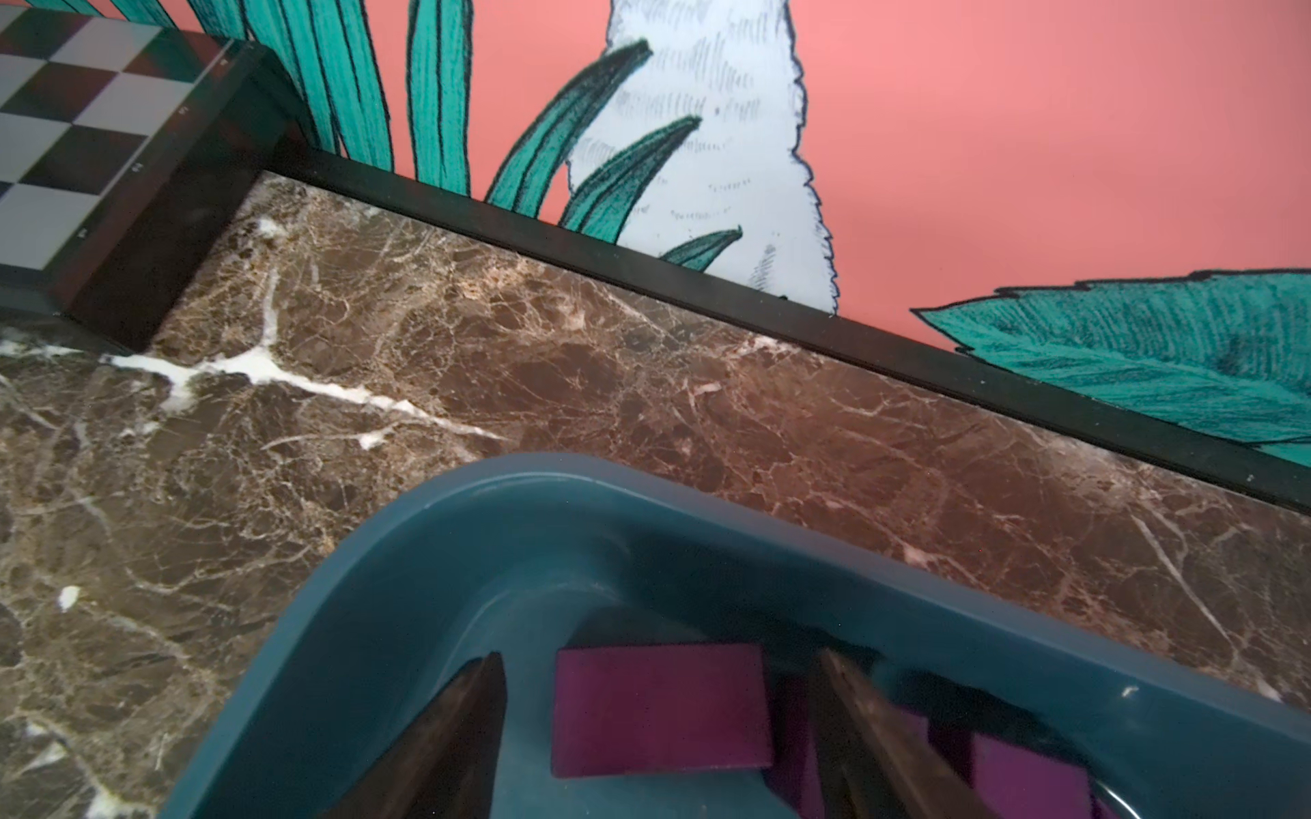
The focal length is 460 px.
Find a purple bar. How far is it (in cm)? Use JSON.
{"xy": [657, 709], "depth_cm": 12.7}
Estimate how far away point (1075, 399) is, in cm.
21.4
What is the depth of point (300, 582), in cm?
15.1
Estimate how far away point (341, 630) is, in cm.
9.4
